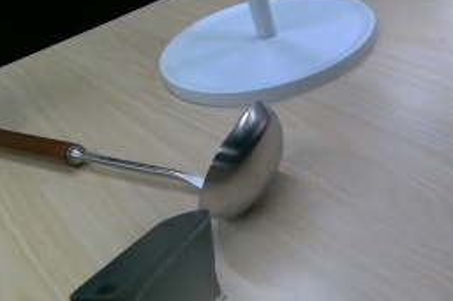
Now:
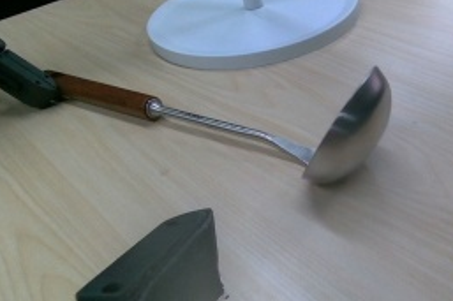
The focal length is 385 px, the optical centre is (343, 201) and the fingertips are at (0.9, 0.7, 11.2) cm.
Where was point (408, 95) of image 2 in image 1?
[428, 132]
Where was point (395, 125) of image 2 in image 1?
[415, 169]
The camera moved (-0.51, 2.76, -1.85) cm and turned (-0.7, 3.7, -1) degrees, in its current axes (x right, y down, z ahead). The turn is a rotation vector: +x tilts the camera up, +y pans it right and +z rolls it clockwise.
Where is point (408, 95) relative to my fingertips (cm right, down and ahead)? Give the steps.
In image 1: (428, 132)
Lens distortion: small
With the camera's turn undone = (428, 132) rotated by (0.7, -3.7, 1) degrees = (404, 129)
Disparity in y = 129 - 95 = 34 px
Pixels from centre = 129 - 201 = -72 px
Depth = (focal length · move down - pixels from centre · move ahead) / disparity = (385 · 2.76 - (-72) · (-1.85)) / 34 = (1062.6 - 133.2) / 34 = 929.4 / 34 = 27.3 cm
Right of the camera = (x - centre x) · depth / focal length = (408 - 343) · 27.3 / 385 = 4.6 cm
Down from the camera = (y - centre y) · depth / focal length = (95 - 201) · 27.3 / 385 = -7.5 cm
Offset = (right, down, depth) - fingertips = (4.6, -7.5, 27.3) - (0.9, 0.7, 11.2) = (3.7, -8.2, 16.1) cm
Would closing now pinch that exact spot? no
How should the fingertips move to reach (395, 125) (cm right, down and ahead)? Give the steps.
In image 1: (415, 169)
Lens distortion: small
With the camera's turn undone = (415, 169) rotated by (0.7, -3.7, 1) degrees = (390, 166)
Disparity in y = 166 - 125 = 41 px
Pixels from centre = 166 - 201 = -35 px
Depth = (focal length · move down - pixels from centre · move ahead) / disparity = (385 · 2.76 - (-35) · (-1.85)) / 41 = (1062.6 - 64.75) / 41 = 997.85 / 41 = 24.3 cm
Right of the camera = (x - centre x) · depth / focal length = (395 - 343) · 24.3 / 385 = 3.3 cm
Down from the camera = (y - centre y) · depth / focal length = (125 - 201) · 24.3 / 385 = -4.8 cm
Offset = (right, down, depth) - fingertips = (3.3, -4.8, 24.3) - (0.9, 0.7, 11.2) = (2.4, -5.5, 13.1) cm
Would closing now pinch that exact spot? no
